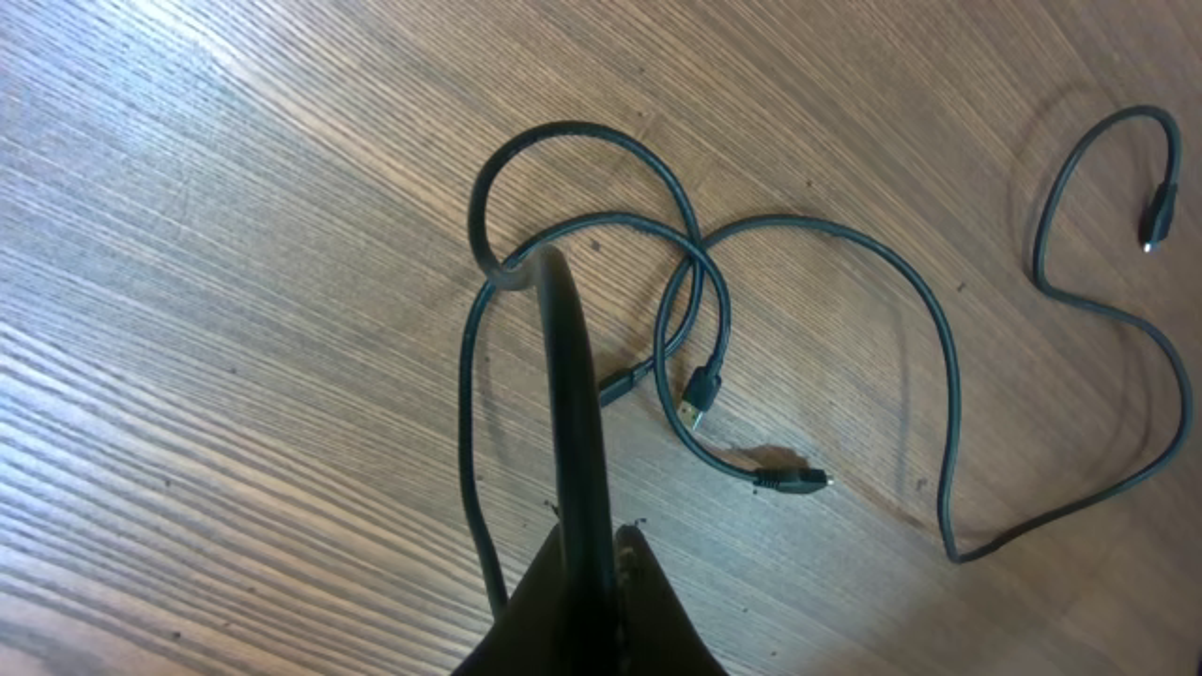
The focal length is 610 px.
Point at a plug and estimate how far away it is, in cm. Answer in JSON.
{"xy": [1157, 213], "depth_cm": 39.4}
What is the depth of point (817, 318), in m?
0.34
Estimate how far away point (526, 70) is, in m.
0.27
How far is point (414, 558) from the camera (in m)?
0.30
